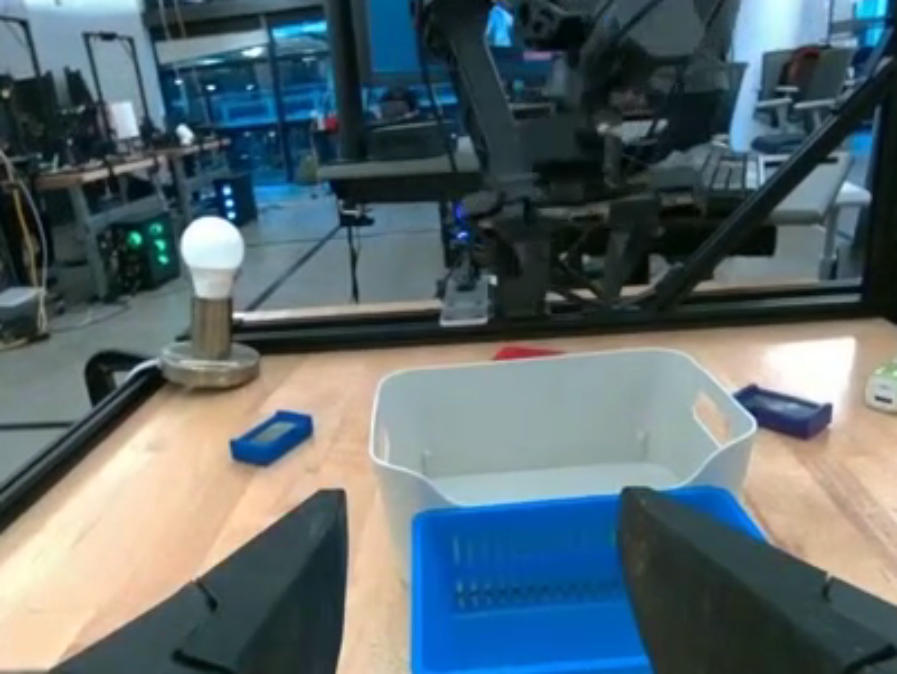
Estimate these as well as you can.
With respect to the fingers, the blue ribbed basket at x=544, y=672 is located on the right.
The remaining forward travel before the fingers are even with the blue ribbed basket is 102 mm.
Relative to where the jaws point in the wrist view, the blue ribbed basket is 121 mm down.
